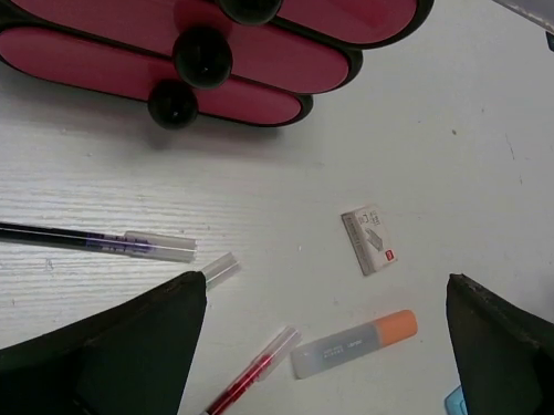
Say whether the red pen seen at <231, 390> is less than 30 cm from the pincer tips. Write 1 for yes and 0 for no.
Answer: 1
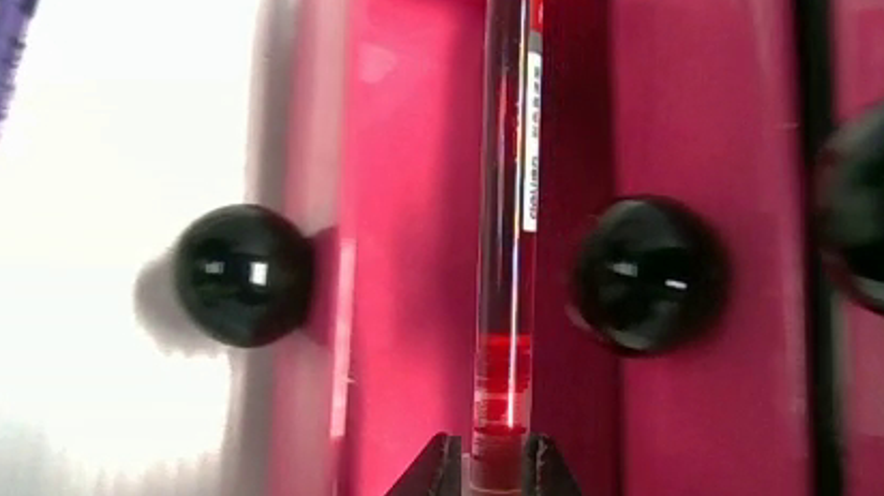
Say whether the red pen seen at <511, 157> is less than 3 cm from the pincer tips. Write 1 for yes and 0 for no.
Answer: 0
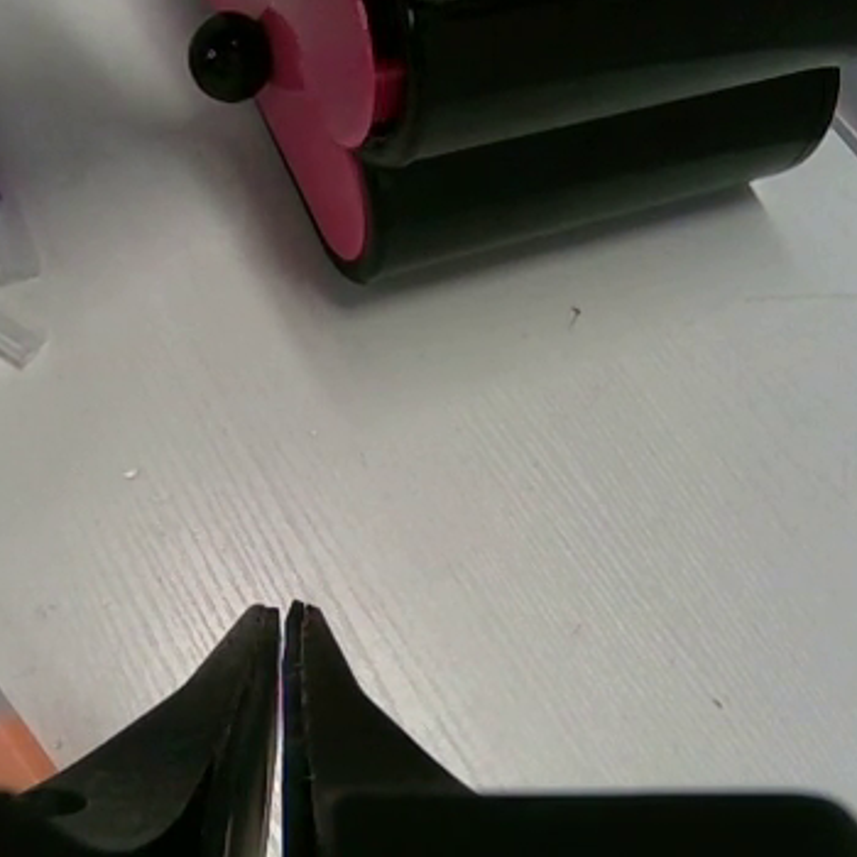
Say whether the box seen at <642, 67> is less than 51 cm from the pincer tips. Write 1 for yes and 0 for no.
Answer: 1
